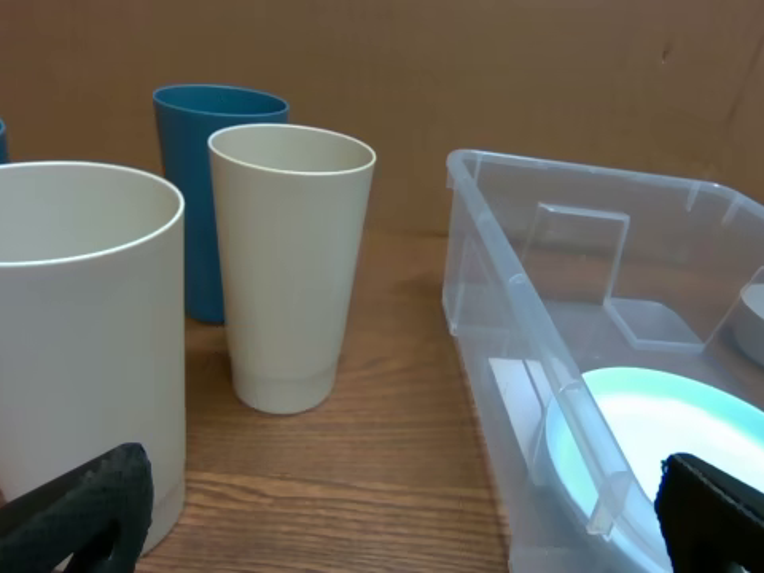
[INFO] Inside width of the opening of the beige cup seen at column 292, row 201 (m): 0.085
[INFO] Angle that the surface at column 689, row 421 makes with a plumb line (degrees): 75
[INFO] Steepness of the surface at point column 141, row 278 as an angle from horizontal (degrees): 85
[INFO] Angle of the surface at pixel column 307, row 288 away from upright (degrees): 7
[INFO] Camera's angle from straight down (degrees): 60
